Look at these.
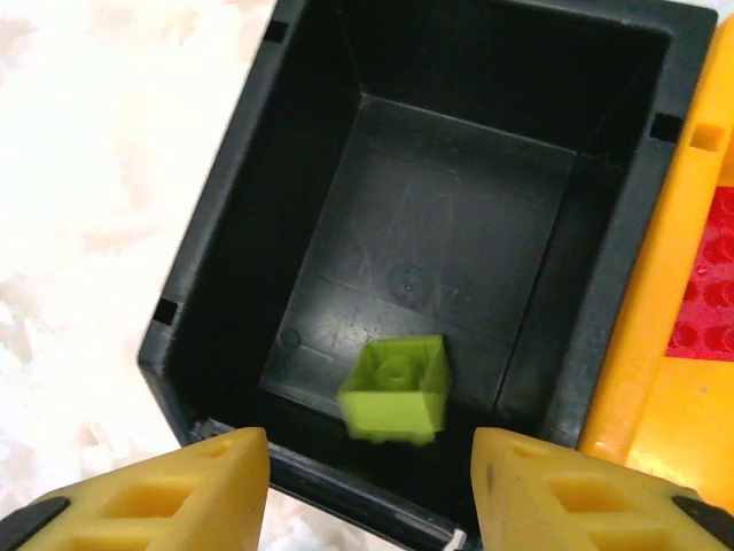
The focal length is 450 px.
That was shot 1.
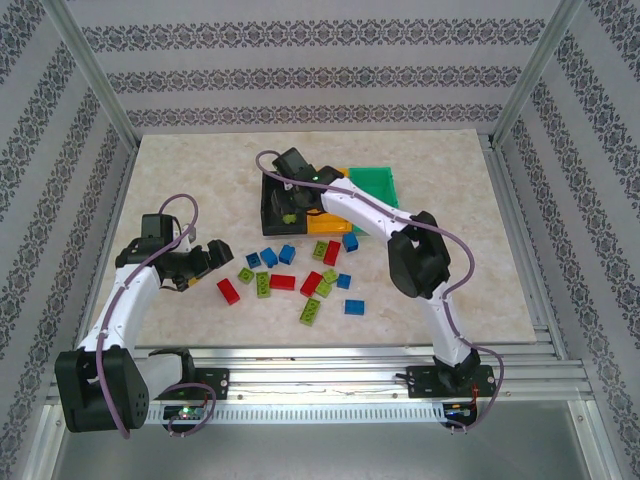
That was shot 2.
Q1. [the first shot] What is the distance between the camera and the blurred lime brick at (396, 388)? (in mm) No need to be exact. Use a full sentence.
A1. The z-distance from the camera to the blurred lime brick at (396, 388) is 159 millimetres.

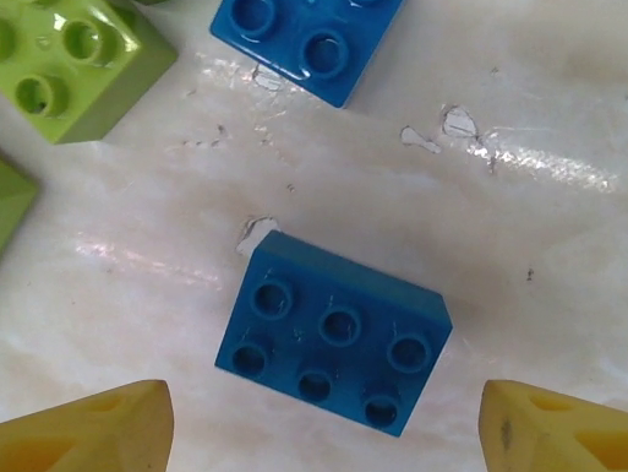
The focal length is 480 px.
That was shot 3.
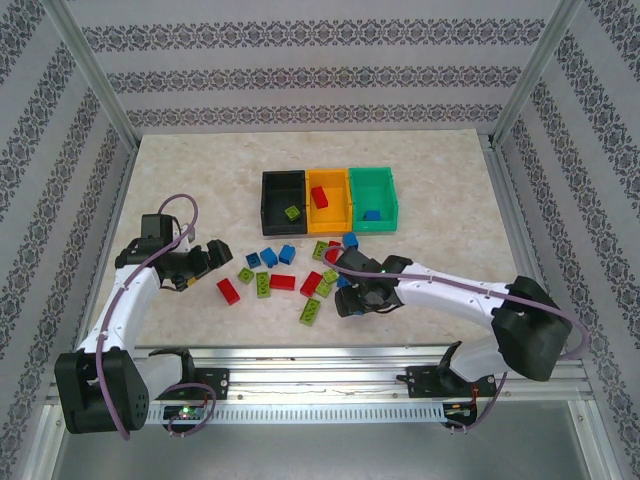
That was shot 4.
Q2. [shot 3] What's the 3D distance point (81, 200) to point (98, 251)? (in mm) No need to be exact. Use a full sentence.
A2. The straight-line distance between point (81, 200) and point (98, 251) is 15 millimetres.

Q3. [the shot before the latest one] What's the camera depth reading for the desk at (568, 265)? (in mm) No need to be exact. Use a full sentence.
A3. The desk at (568, 265) lies at roughly 118 millimetres from the camera.

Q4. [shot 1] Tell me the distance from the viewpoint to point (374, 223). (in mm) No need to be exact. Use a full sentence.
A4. The distance between the lens and point (374, 223) is 201 millimetres.

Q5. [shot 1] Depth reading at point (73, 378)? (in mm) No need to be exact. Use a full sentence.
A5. Point (73, 378) lies at roughly 220 millimetres from the camera.

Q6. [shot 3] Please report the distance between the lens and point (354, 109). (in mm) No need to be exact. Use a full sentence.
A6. The camera is separated from point (354, 109) by 115 millimetres.

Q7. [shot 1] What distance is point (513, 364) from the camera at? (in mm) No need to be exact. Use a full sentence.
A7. From where the picture was taken, point (513, 364) is about 182 millimetres away.

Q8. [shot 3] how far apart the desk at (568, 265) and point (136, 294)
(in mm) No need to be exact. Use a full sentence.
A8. The actual distance between the desk at (568, 265) and point (136, 294) is close to 114 millimetres.

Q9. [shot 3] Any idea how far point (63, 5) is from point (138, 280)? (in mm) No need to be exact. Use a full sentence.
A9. Between point (63, 5) and point (138, 280), the distance is 70 millimetres.

